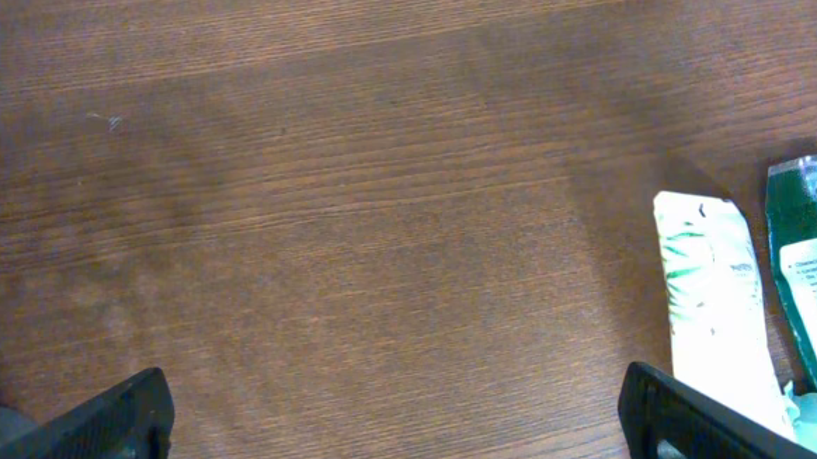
gripper tip distance to the green packet at (807, 180) = 27.5 centimetres
